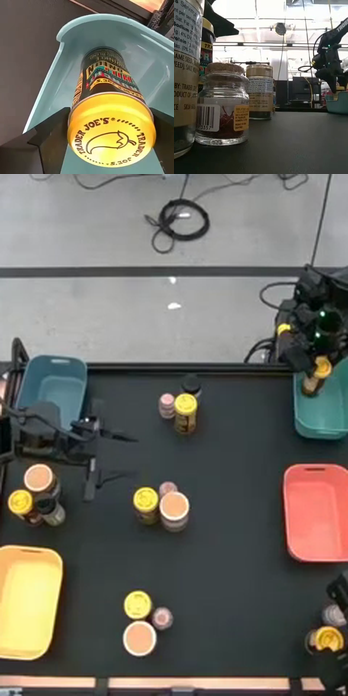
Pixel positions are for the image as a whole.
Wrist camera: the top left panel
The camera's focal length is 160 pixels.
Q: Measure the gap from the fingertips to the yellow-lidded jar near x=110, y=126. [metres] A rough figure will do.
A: Approx. 0.04 metres
